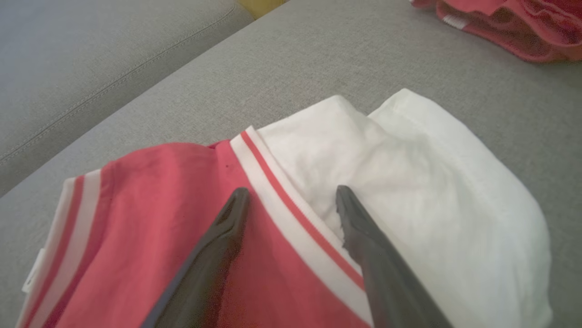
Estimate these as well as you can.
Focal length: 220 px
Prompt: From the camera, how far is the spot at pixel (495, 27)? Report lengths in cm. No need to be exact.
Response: I'd say 17 cm.

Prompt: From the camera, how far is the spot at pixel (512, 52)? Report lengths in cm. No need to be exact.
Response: I'd say 16 cm.

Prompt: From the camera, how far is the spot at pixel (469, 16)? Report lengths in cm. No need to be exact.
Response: I'd say 18 cm.

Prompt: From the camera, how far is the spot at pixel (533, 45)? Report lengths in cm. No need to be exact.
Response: I'd say 15 cm.

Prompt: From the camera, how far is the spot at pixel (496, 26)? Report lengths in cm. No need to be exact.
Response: I'd say 17 cm.

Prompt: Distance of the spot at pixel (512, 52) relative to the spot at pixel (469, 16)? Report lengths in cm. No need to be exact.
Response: 5 cm or so.

